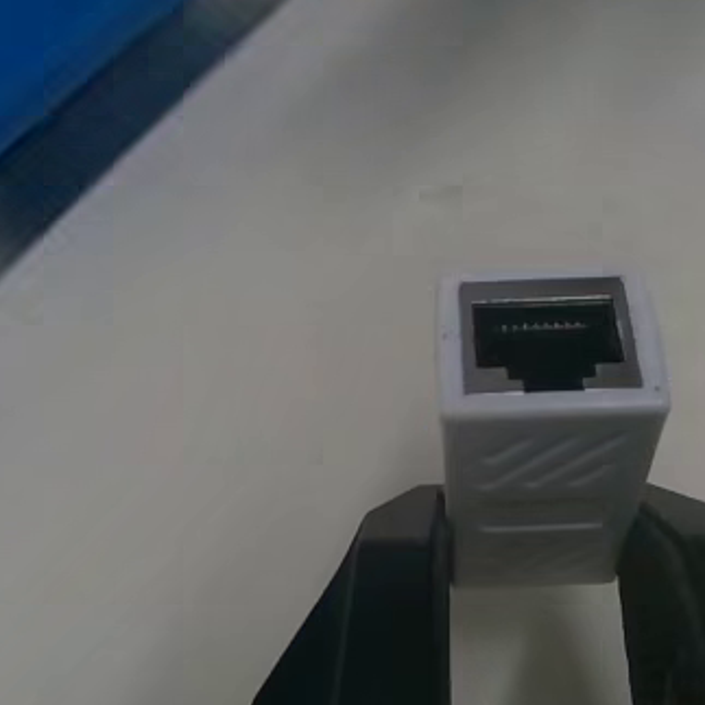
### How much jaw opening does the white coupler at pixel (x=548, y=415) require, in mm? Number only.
20

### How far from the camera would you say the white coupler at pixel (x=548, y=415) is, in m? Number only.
0.078

